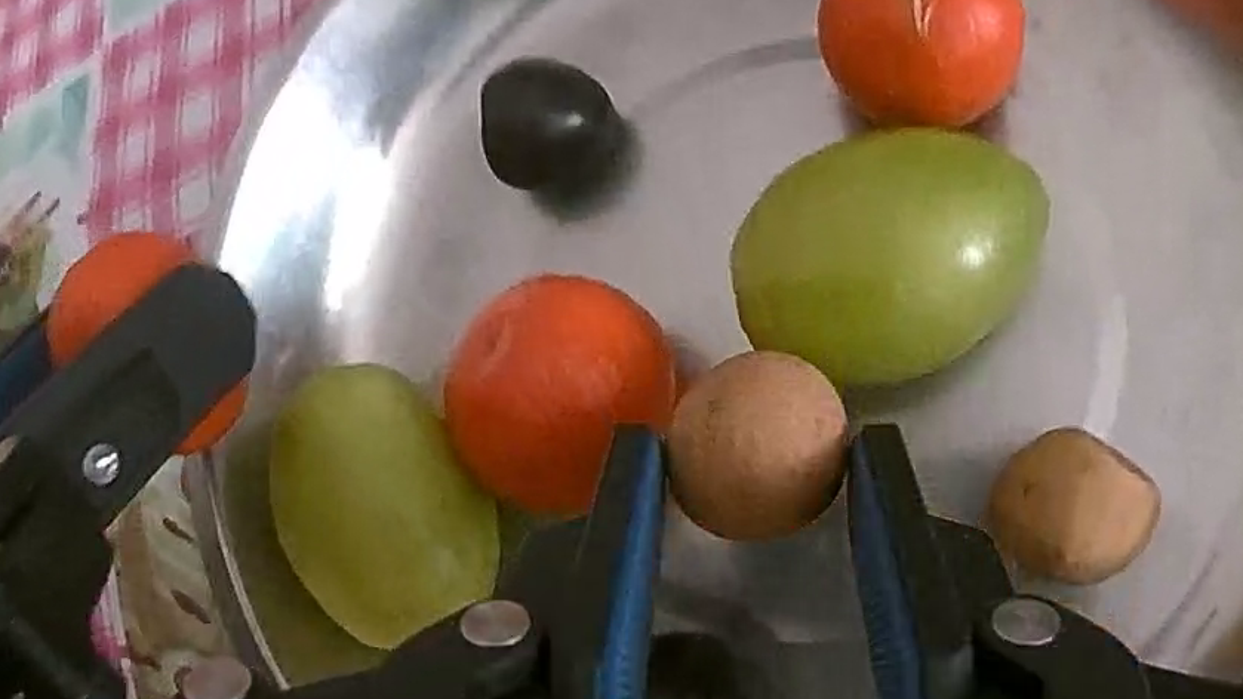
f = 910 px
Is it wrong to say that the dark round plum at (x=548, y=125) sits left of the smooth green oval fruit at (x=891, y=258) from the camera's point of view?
no
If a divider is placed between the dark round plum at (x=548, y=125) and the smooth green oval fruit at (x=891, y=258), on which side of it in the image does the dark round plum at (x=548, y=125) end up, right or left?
left
